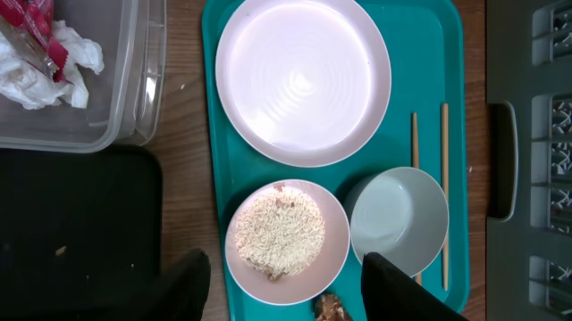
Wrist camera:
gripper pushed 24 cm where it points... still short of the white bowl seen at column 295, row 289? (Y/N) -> N
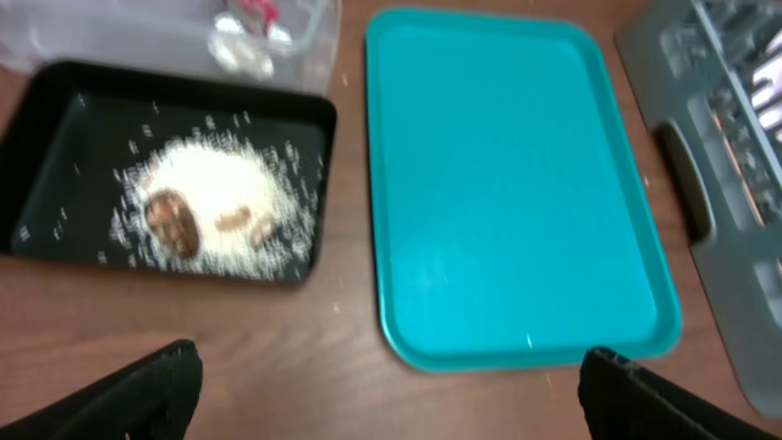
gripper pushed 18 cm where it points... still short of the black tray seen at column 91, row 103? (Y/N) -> Y
